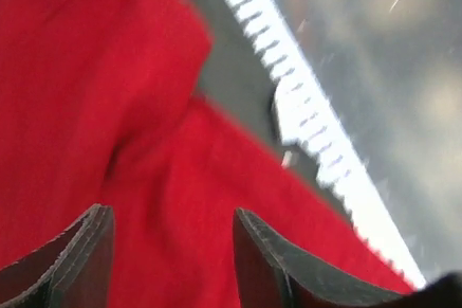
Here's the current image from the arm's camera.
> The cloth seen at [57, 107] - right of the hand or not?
nope
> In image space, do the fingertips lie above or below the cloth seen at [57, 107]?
The fingertips appear below the cloth seen at [57, 107] in the image.
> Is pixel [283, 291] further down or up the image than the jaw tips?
Pixel [283, 291] is further down in the image.
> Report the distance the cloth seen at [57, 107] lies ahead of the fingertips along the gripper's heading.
Still 10.1 cm.
